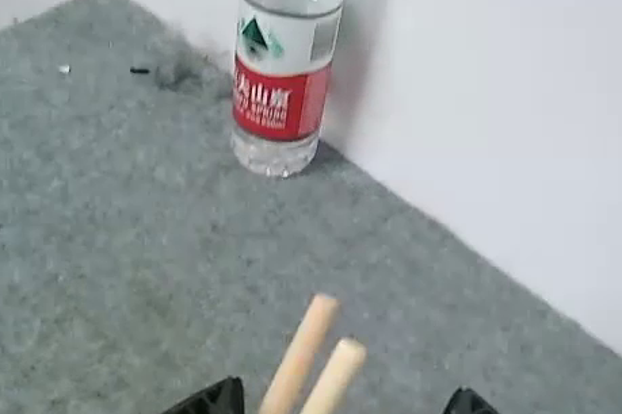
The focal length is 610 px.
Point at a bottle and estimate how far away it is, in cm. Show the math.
Position in the image: (289, 0)
Edge pixels: (234, 66), (328, 71)
Apparent size = sqrt((328 - 234)**2 + (71 - 66)**2) = 94 px
Real size ~ 6.4 cm
Depth = focal length * real size / apparent size = 610 * 6.4 / 94 = 41.5 cm
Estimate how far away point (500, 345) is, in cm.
40.0
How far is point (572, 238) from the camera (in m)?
0.396
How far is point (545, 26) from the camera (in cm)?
34.1
